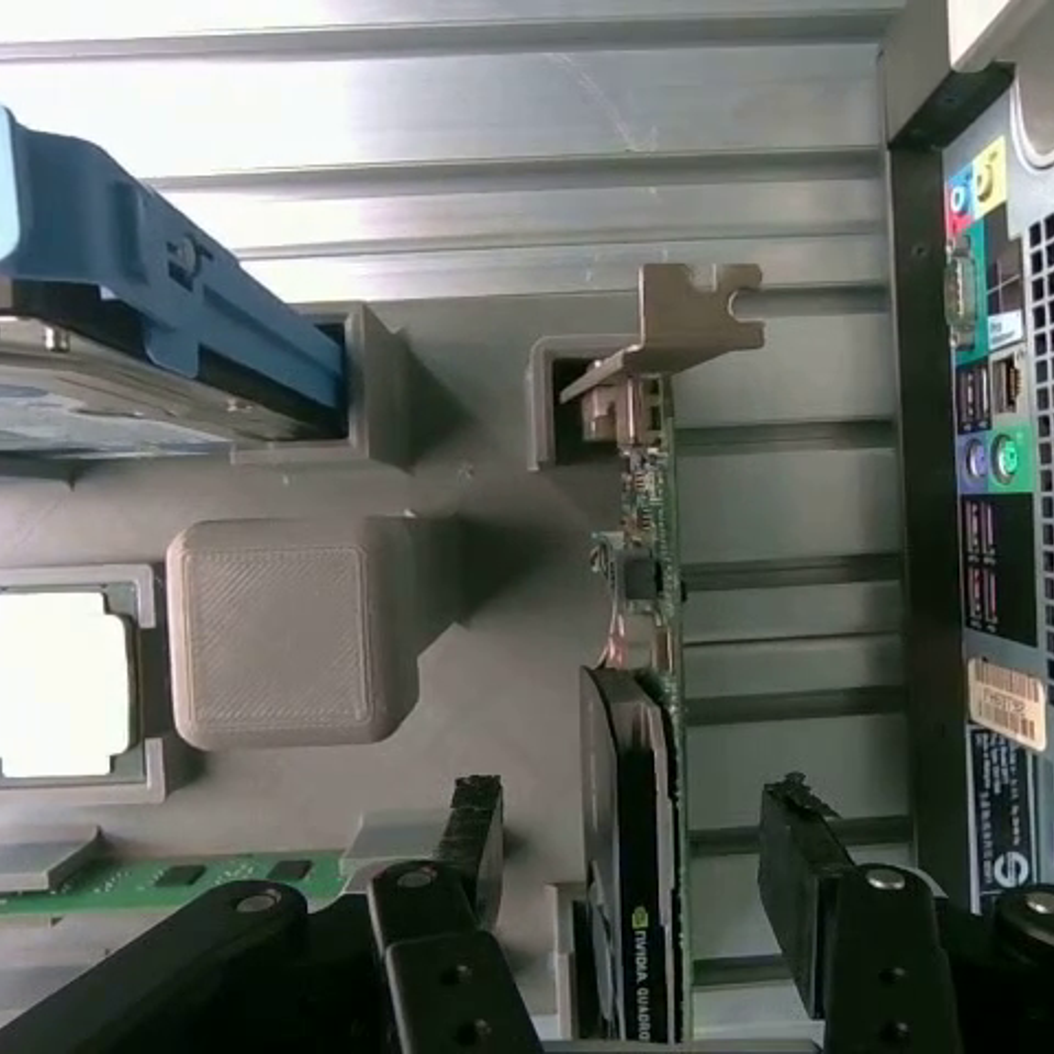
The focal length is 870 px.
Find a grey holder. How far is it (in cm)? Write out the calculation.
Location: (301, 620)
Edge pixels: (312, 522), (315, 744)
Span in pixels = √((315 - 312)² + (744 - 522)²) = 222 px
True span ≈ 2.8 cm
Depth = focal length · true span / span in pixels = 870 · 2.8 / 222 = 11.0 cm
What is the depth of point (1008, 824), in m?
0.238
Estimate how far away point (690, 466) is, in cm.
25.3
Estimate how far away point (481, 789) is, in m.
0.147
